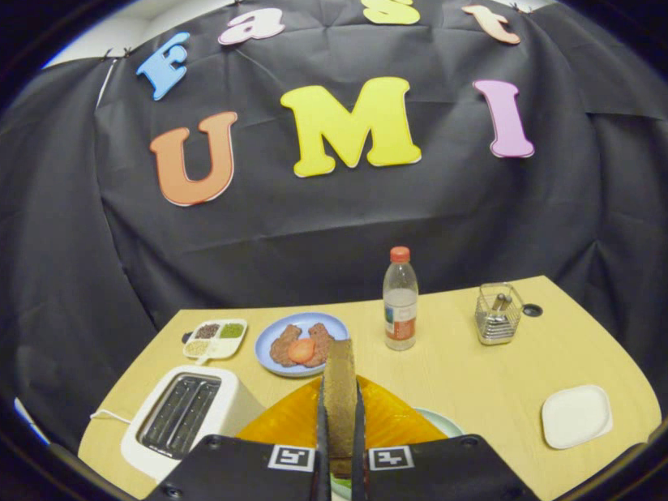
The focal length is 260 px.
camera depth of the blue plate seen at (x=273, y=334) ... 22.8 in
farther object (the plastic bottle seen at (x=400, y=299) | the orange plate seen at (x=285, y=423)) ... the plastic bottle
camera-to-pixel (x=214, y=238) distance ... 30.6 in
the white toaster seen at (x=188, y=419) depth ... 7.8 in
